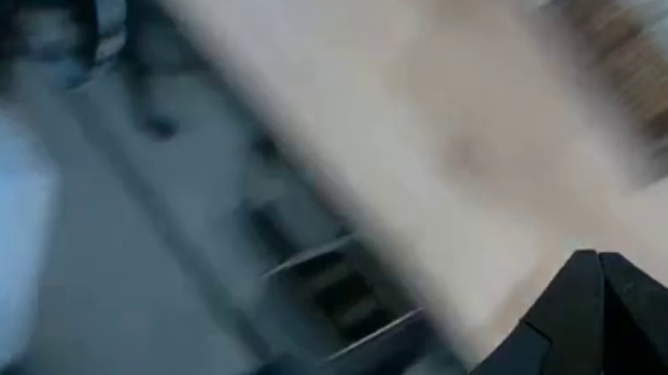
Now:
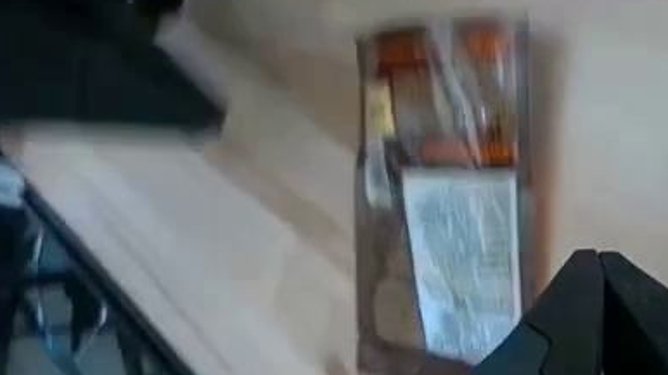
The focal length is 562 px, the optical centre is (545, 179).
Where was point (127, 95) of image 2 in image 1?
out of view
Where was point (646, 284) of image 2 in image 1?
on the gripper
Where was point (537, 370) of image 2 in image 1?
on the gripper
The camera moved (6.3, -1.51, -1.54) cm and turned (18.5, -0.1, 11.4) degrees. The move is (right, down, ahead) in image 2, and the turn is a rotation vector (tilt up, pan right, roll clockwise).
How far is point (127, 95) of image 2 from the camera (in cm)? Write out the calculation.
Same point in image 1: out of view, so can't triangulate
Estimated depth ≈ 18.0 cm
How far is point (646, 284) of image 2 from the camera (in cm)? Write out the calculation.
Same point in image 1: it moves with the camera, so can't triangulate
Estimated depth ≈ 8.8 cm
